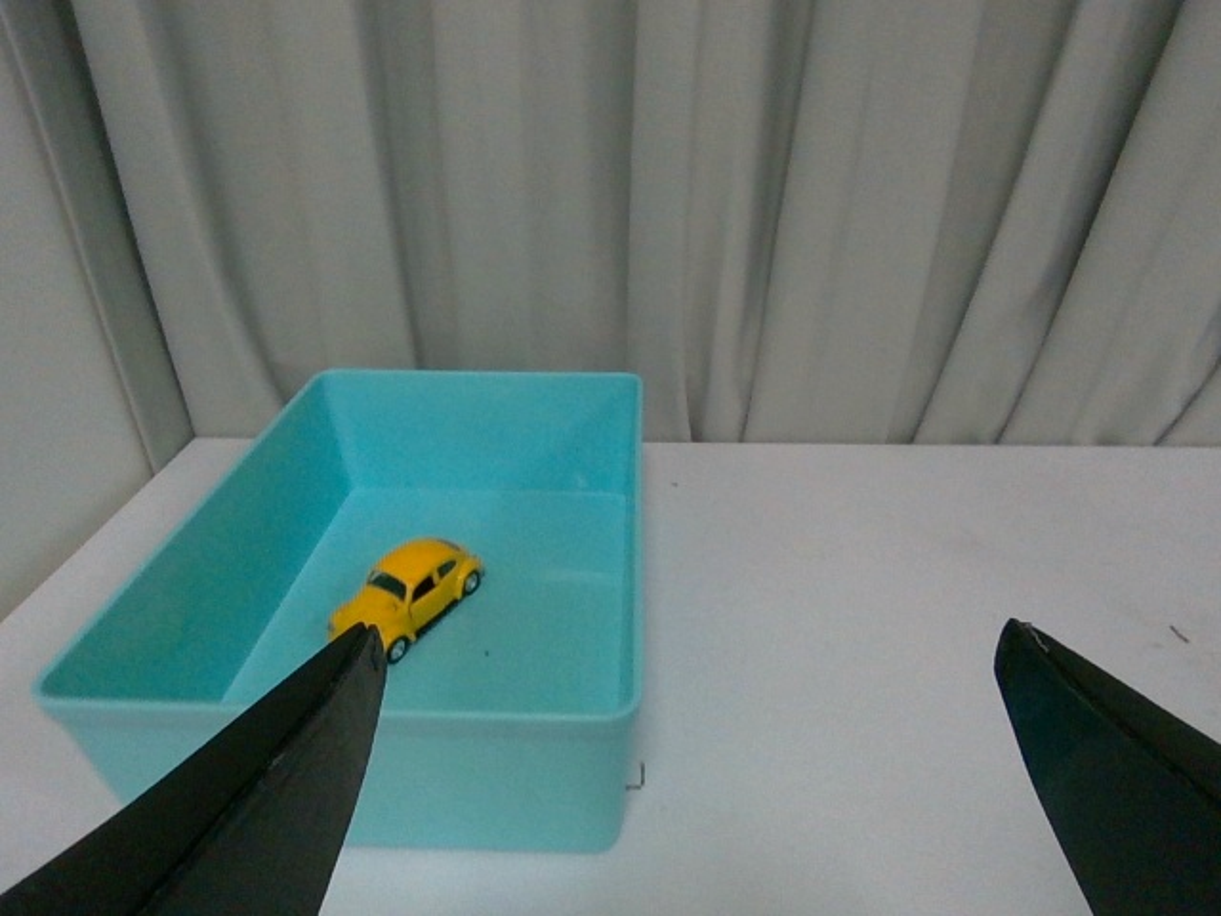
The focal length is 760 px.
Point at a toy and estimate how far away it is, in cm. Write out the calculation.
Pixel: (426, 573)
Edge pixels: (375, 567), (429, 625)
Apparent size = sqrt((429 - 375)^2 + (625 - 567)^2) = 79 px
Real size: about 4.7 cm
Distance = focal length * real size / apparent size = 760 * 4.7 / 79 = 45.2 cm
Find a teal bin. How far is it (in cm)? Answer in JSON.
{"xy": [558, 638], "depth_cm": 45.4}
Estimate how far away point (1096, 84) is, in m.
0.504
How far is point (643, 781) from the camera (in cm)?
37.8
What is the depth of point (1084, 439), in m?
0.638
